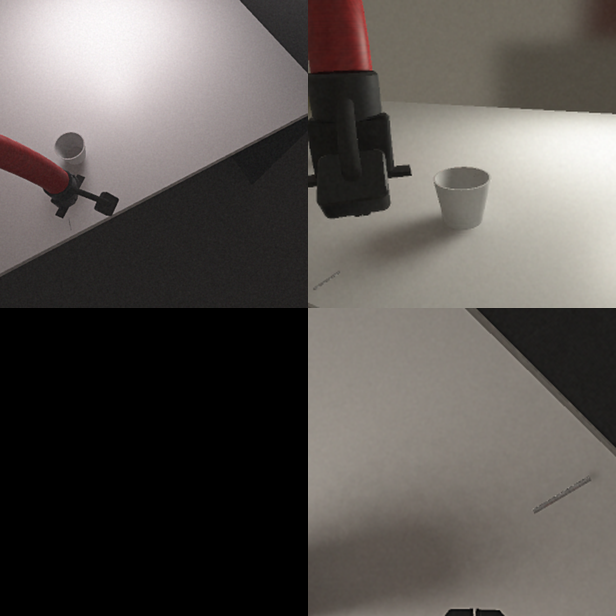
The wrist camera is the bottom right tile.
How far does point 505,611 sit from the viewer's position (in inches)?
9.65

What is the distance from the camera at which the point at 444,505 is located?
19.9cm

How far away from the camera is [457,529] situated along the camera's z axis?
20.7 cm

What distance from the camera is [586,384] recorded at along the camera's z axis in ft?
3.778

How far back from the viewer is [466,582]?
0.752ft

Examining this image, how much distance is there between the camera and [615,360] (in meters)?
1.122

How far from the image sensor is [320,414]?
17.0cm

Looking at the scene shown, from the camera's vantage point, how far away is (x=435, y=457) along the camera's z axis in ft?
0.604
